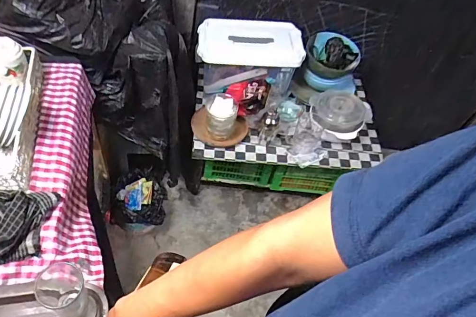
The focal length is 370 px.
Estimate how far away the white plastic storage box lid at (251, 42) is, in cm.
141.4
